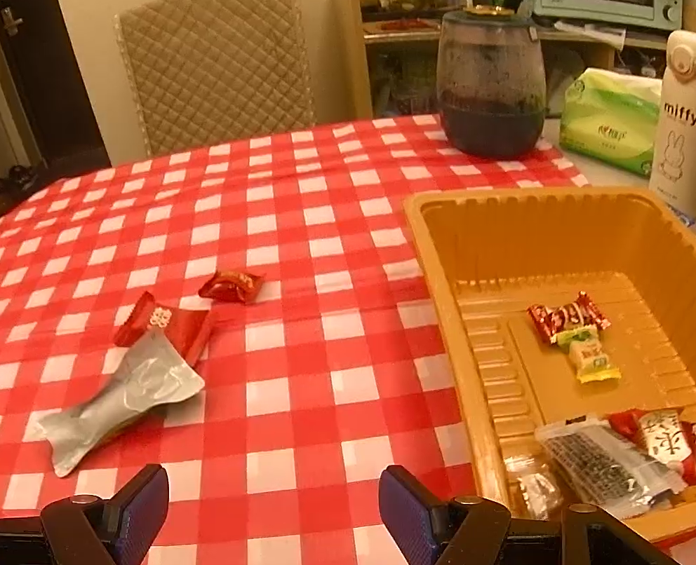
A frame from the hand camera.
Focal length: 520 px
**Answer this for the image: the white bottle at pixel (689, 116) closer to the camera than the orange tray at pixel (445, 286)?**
nope

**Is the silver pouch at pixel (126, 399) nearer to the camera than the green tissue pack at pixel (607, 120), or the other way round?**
the silver pouch

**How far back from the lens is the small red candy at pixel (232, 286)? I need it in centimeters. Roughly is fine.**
39 cm

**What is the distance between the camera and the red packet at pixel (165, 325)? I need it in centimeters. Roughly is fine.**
35 cm

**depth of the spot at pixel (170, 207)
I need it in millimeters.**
544 mm

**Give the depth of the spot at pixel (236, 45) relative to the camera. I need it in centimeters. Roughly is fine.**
112 cm

